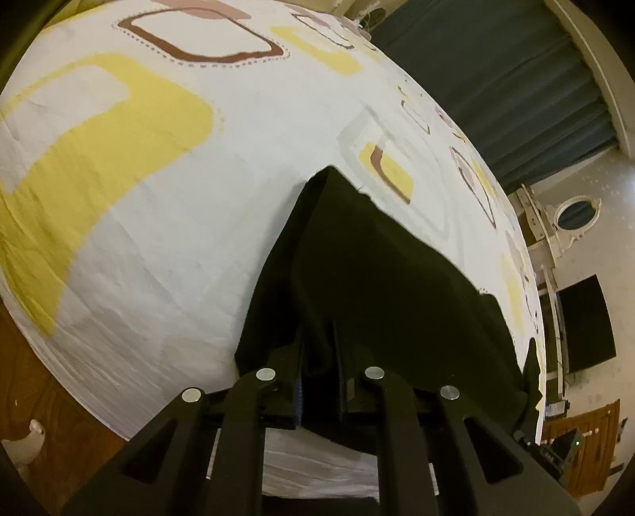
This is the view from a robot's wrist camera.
Prompt: what's the real distance pixel 226,307 to the patterned bed sheet @ 159,199
Answer in a sentence.
Response: The distance separating pixel 226,307 and the patterned bed sheet @ 159,199 is roughly 70 mm.

Prompt: Pixel 406,224 is how far from pixel 429,75? Answer in a sentence.
Response: The vector from pixel 429,75 to pixel 406,224 has a length of 2818 mm.

Prompt: Depth check: which is nearer the camera, pixel 262,259 or pixel 226,307? Answer in a sentence.
Response: Weighing pixel 262,259 against pixel 226,307 for camera distance, the nearer is pixel 226,307.

Prompt: Work out how far the patterned bed sheet @ 159,199 is from the camera's viewpoint. Answer in a sentence.
Response: From the viewpoint of this photo, the patterned bed sheet @ 159,199 is 107 mm away.

Prompt: I'd like to know the distance between pixel 435,101 and pixel 262,259. Answer in a sentence.
Response: distance from pixel 435,101 to pixel 262,259 is roughly 2971 mm

